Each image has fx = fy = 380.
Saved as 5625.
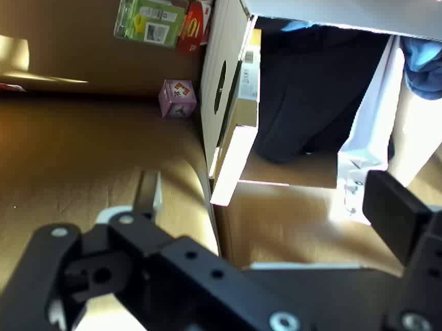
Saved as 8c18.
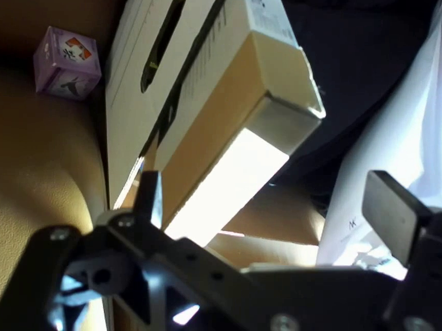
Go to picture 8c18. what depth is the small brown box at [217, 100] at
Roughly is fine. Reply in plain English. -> From where the picture was taken, the small brown box at [217, 100] is about 19 cm away.
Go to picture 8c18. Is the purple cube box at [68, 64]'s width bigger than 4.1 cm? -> yes
